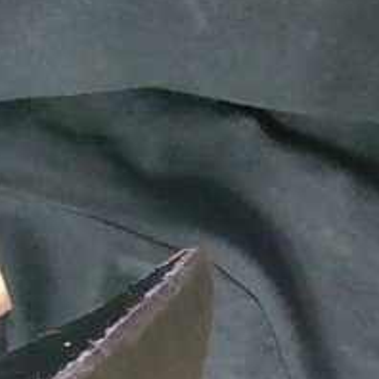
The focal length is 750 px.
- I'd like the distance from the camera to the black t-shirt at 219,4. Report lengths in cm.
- 23 cm
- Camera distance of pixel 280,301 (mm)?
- 261 mm
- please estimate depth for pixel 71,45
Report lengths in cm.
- 24 cm
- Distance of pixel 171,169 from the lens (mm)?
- 273 mm
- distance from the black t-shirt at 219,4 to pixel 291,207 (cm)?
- 7 cm
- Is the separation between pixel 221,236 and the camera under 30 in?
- yes
